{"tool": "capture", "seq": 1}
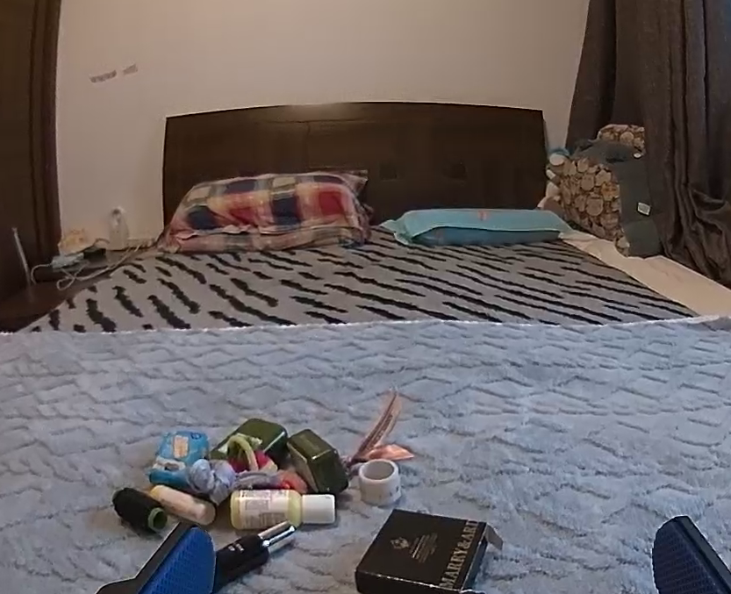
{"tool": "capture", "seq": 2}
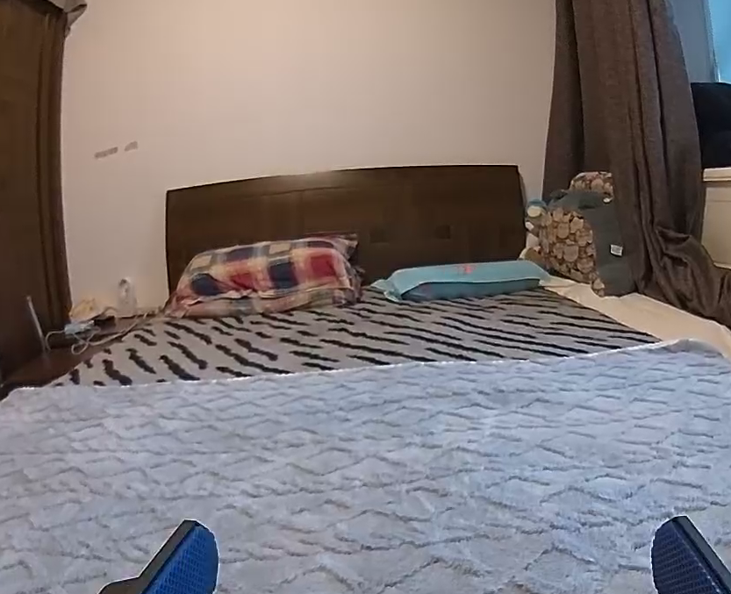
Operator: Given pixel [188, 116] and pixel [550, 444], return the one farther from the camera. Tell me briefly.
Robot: Farther: pixel [188, 116]
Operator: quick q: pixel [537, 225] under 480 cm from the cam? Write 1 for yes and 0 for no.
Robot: 1
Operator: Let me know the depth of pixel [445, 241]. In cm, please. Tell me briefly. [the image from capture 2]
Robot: Maybe 219.1 cm.
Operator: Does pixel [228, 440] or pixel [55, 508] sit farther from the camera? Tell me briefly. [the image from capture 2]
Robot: The more distant is pixel [228, 440].
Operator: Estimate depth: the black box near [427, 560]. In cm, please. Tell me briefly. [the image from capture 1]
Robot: Estimated at 30.8 cm.
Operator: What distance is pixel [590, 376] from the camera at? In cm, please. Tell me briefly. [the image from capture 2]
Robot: Depth: 84.4 cm.
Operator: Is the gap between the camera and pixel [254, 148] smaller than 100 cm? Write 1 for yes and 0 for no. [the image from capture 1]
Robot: 0
